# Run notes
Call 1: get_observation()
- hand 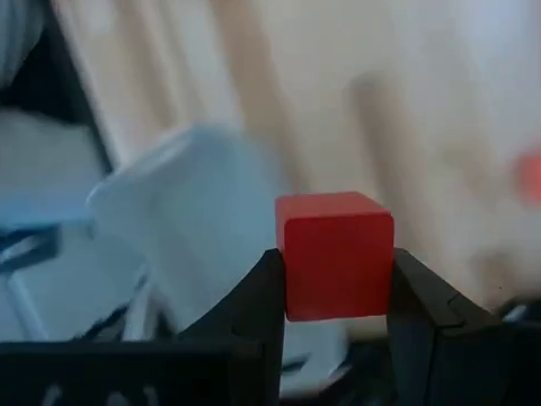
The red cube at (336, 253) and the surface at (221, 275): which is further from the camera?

The surface at (221, 275)

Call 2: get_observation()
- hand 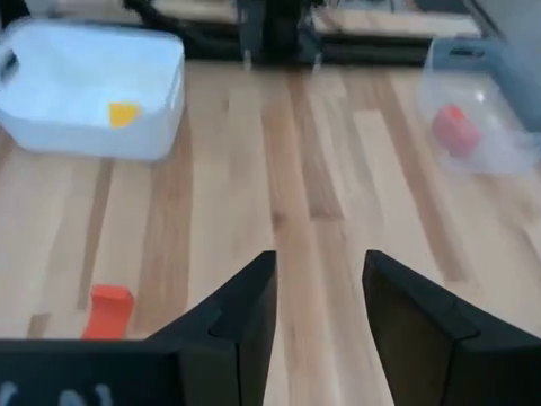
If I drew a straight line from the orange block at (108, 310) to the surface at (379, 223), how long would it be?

28.9 centimetres

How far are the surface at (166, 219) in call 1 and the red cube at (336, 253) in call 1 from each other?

24.8 centimetres

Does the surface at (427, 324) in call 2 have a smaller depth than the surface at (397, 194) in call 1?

Yes

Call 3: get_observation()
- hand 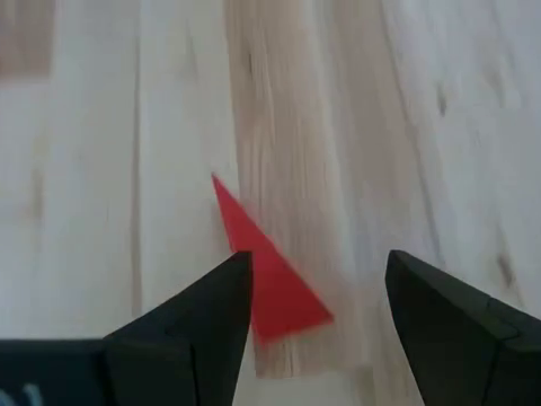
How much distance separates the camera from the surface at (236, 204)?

15.4 centimetres

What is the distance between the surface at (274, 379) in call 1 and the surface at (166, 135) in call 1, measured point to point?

29.4 centimetres

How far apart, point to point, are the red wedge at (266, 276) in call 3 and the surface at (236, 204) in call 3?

3.3 centimetres

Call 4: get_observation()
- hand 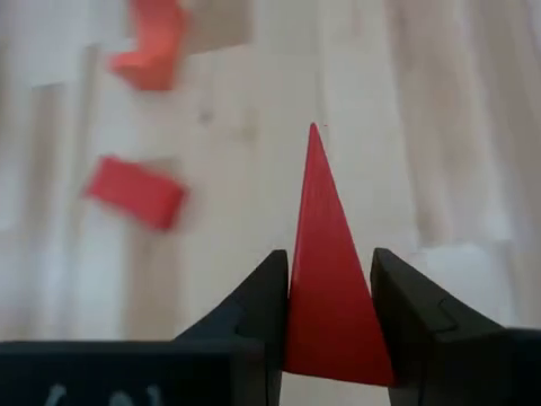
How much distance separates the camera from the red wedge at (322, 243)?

8.6 centimetres

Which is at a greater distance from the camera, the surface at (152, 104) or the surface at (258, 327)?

The surface at (152, 104)

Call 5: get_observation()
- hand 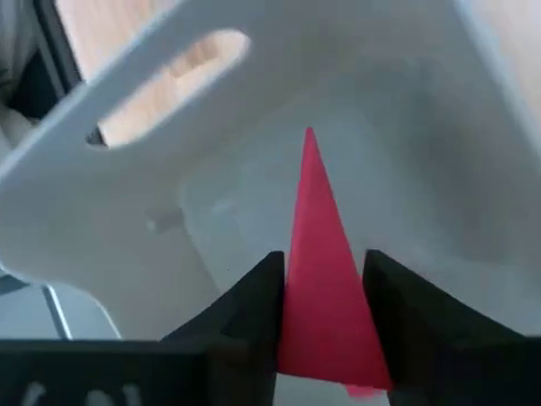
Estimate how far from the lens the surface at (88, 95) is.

9.3 centimetres

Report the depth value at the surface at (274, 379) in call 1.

8.4 centimetres

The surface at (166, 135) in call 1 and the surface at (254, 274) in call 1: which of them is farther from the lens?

The surface at (166, 135) in call 1

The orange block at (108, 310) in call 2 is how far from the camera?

31.6 centimetres

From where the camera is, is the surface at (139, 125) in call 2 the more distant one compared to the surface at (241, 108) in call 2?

No

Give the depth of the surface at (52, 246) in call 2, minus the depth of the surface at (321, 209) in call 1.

27.1 centimetres

